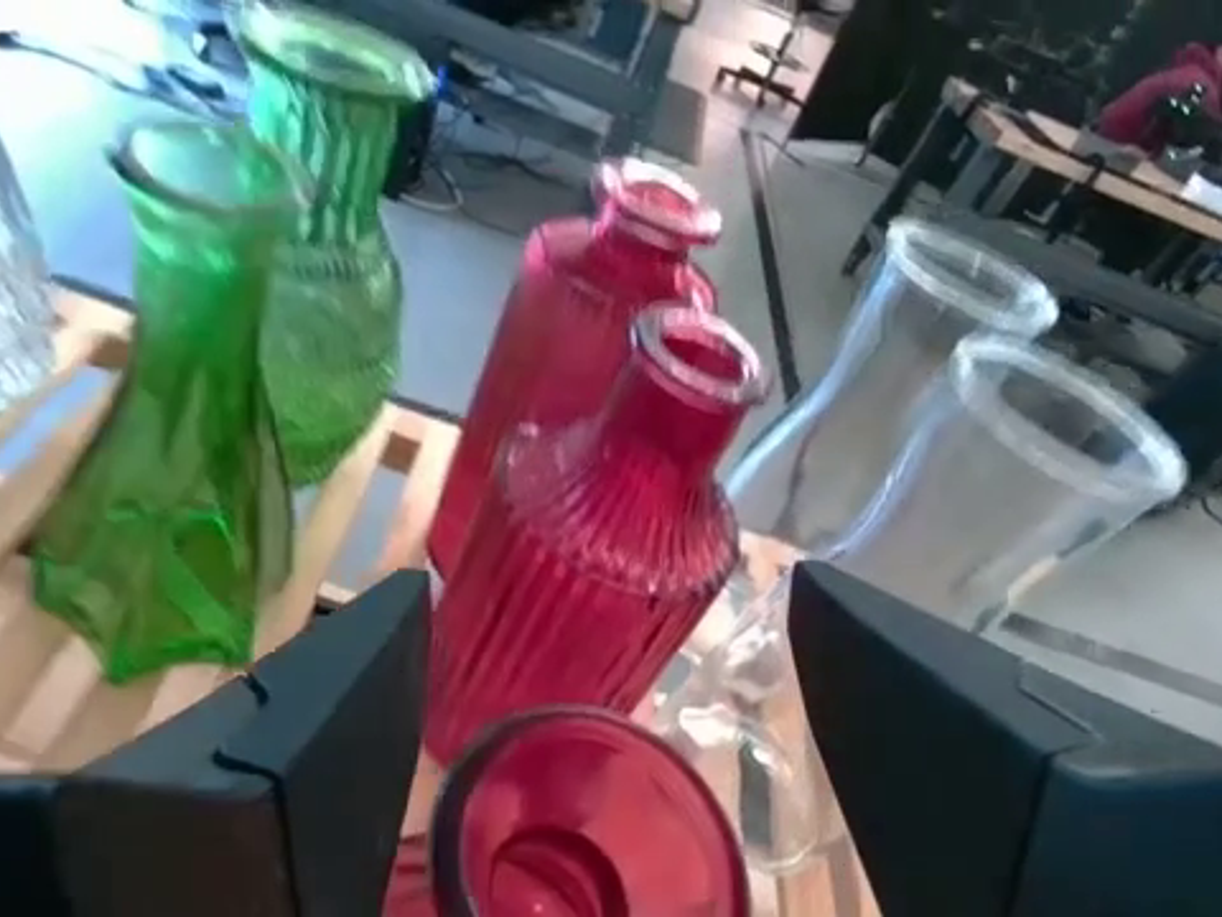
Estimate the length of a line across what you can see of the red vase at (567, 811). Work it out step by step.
Actual size: about 4.0 cm
Endpoints: (436, 811), (724, 811)
Size in the image = 724 - 436 = 288 px
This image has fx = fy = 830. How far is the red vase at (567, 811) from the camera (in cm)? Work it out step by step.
Depth = focal length * actual size / size in the image = 830 * 4.0 / 288 = 11.5 cm
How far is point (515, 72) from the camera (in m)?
2.86
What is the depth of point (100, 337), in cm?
29.7
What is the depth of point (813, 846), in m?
0.23
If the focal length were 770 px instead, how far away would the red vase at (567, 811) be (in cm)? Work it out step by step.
Depth = focal length * actual size / size in the image = 770 * 4.0 / 288 = 10.7 cm
